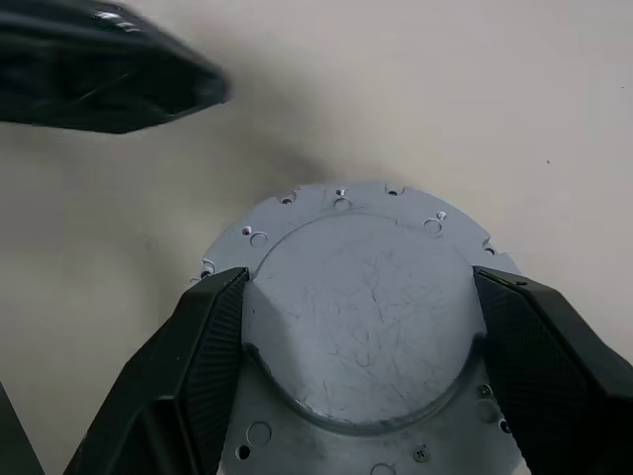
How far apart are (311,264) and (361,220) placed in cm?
1.9

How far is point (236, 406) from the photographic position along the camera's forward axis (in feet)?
0.27

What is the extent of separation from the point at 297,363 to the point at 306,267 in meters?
0.02

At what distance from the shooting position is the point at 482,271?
93 mm

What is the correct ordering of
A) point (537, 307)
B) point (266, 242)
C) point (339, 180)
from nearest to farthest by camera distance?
point (537, 307)
point (266, 242)
point (339, 180)

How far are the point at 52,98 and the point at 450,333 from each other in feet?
0.34

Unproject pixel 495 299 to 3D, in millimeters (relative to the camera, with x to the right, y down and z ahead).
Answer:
(40, 13, 85)

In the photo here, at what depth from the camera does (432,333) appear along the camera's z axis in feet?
0.28

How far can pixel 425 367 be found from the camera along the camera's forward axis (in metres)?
0.08

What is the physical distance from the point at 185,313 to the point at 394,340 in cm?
4.4

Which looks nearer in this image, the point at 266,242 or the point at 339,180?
the point at 266,242

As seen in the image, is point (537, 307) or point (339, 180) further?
point (339, 180)

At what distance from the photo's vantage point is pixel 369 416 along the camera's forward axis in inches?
3.07

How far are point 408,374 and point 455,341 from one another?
0.01m

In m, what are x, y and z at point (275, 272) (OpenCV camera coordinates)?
(-0.009, 0.008, 0.096)

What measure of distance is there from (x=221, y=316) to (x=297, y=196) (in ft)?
0.16

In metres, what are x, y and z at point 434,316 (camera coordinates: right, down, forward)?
(0.028, 0.017, 0.089)

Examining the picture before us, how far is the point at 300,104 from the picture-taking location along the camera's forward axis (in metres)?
0.17

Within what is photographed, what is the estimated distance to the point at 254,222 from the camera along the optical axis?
0.11 meters

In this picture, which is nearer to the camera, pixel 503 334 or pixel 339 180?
pixel 503 334

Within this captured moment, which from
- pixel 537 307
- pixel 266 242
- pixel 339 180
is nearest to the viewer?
pixel 537 307

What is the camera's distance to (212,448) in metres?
0.07

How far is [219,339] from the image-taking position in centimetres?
7.3
